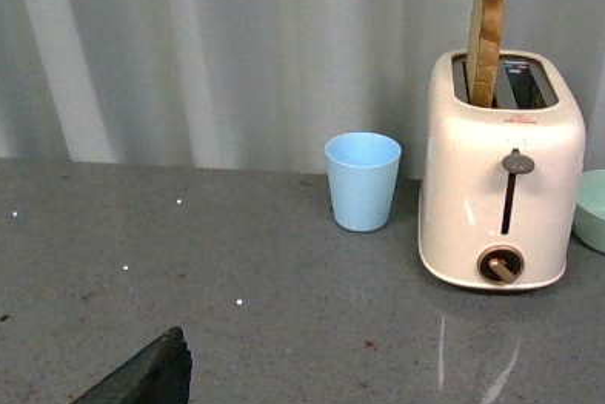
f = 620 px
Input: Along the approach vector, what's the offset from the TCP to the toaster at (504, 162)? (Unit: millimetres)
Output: Roughly 350 millimetres.
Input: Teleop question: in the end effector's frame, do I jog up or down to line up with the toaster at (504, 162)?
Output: It's down.
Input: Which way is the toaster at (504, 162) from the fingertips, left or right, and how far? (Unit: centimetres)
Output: Roughly 8 centimetres to the right.
